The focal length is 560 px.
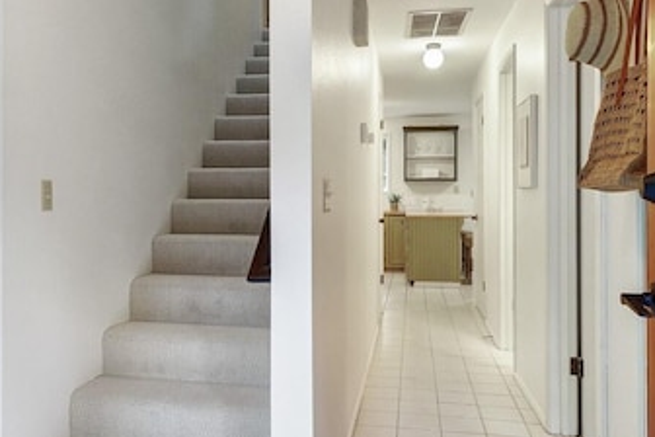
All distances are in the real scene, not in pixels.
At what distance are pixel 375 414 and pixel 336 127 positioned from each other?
1.65 metres

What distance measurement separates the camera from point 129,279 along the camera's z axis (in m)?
2.58

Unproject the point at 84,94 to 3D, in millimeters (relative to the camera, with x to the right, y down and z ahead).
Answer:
(-967, -492, 2136)

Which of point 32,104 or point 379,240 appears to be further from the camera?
point 379,240

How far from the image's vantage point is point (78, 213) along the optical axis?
2120mm

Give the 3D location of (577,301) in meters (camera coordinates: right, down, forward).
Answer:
(1.14, 0.38, 2.73)

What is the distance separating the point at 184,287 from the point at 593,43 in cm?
186

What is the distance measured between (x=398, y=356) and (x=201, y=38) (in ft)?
8.50

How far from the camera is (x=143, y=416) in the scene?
207cm

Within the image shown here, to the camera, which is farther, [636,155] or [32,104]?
[32,104]

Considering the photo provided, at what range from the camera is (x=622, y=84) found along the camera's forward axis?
1.64 meters

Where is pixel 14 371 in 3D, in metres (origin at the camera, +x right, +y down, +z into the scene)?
(-1.03, 0.50, 1.77)

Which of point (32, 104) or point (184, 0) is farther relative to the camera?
point (184, 0)

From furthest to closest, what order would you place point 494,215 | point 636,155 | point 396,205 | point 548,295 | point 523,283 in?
1. point 396,205
2. point 494,215
3. point 523,283
4. point 548,295
5. point 636,155

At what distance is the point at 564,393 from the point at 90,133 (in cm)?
243

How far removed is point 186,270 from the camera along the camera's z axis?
2.80 m

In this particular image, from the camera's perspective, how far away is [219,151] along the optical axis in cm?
359

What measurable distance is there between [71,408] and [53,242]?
25.7 inches

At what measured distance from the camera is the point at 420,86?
627 cm

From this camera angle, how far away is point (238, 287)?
2.51 m

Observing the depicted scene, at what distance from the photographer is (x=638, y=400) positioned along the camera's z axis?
5.83 feet

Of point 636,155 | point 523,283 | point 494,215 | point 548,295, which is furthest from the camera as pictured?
point 494,215

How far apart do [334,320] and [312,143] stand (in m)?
0.77
